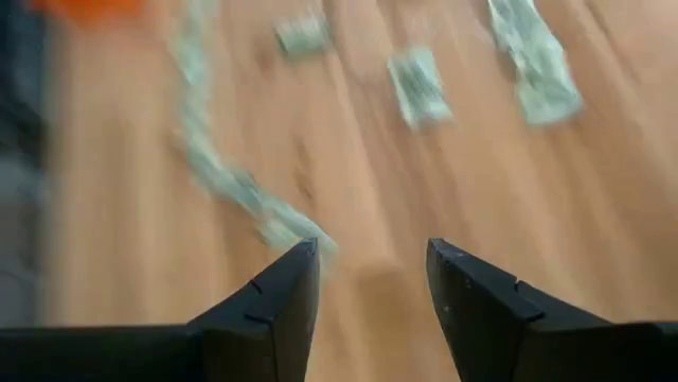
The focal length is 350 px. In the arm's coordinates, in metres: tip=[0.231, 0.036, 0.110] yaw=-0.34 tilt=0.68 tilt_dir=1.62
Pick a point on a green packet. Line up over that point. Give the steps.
Green packet: pixel (415, 77)
Where the gripper would land: (416, 268)
Offset right in the picture ≈ 0.007 m
Offset up in the picture ≈ 0.135 m
Picture right, in the arm's axes = (cos(yaw), sin(yaw)) = (cos(-0.34), sin(-0.34)) = (0.943, -0.333)
Picture up, in the arm's axes = (-sin(yaw), cos(yaw)) = (0.333, 0.943)
Move = offset right × picture right + offset up × picture up = 0.007 × (0.943, -0.333) + 0.135 × (0.333, 0.943) = (0.052, 0.125) m
Goal = tip + move = (0.231, 0.036) + (0.052, 0.125) = (0.283, 0.161) m
Length of the move = √(0.052² + 0.125²) = 0.135 m
Lined up already (within 0.02 m)? 0.135 ≥ 0.02, so no
